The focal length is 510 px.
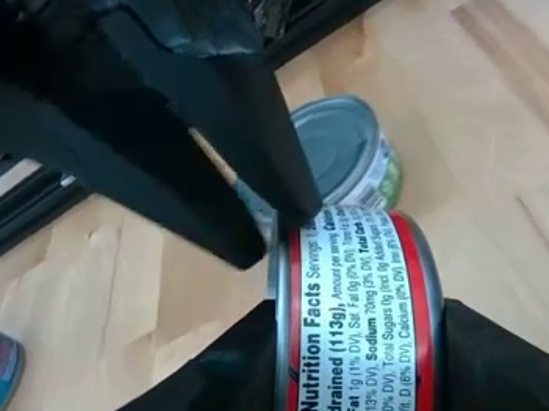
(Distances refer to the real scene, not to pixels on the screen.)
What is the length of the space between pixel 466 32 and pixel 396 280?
0.809ft

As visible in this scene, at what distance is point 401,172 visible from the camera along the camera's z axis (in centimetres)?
25.3

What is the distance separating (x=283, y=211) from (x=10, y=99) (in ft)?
0.188

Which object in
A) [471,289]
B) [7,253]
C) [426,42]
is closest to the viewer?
[471,289]

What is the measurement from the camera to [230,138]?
98 mm

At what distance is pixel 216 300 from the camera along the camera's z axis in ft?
0.946

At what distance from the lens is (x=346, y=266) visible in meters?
0.098

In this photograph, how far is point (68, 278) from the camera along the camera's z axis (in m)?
0.404

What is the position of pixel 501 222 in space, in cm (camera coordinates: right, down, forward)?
(9.5, 0.7, 20.5)

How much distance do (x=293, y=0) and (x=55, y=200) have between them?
0.273 meters

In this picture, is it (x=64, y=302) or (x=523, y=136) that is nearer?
(x=523, y=136)

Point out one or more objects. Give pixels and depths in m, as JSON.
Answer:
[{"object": "red-labelled tin", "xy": [352, 355], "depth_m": 0.089}]

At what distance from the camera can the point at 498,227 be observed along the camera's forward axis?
0.205 m

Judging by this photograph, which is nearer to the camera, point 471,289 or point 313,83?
point 471,289

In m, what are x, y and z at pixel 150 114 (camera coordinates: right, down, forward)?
(-0.029, -0.022, 0.126)

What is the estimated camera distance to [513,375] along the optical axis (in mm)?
65

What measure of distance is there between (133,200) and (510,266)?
5.87 inches

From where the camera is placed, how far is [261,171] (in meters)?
0.099
